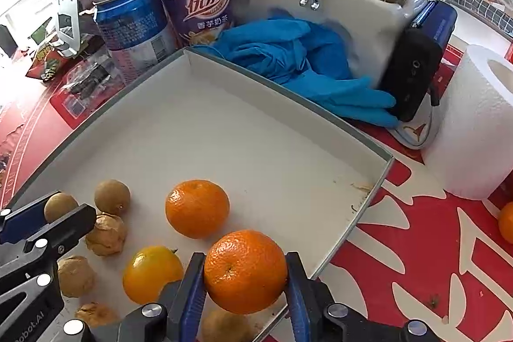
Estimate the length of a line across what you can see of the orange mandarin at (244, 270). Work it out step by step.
True span ≈ 3.5 cm
Edges: (235, 231), (255, 313)
Apparent span = √((255 - 235)² + (313 - 231)²) = 84 px
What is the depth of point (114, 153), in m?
0.211
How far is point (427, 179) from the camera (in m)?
0.177
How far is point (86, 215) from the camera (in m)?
0.139
